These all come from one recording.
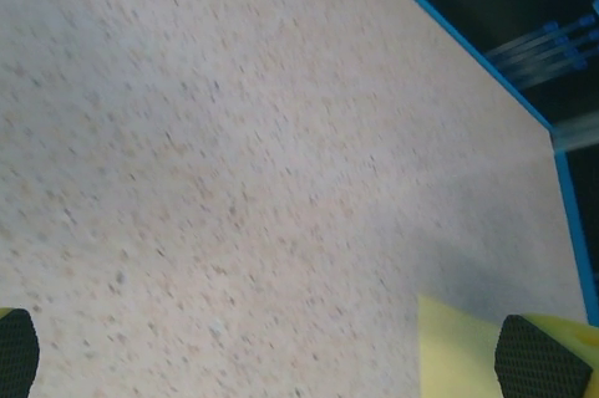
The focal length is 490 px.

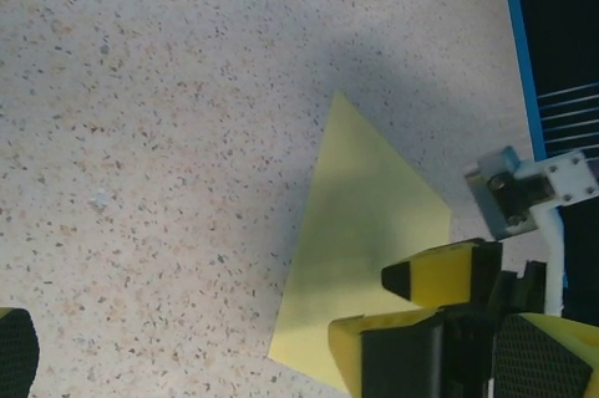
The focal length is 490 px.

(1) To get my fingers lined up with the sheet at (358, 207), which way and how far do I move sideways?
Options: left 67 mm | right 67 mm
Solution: right 67 mm
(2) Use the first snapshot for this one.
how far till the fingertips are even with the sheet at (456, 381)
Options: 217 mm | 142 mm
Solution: 217 mm
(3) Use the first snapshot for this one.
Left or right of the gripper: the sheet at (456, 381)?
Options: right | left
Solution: right
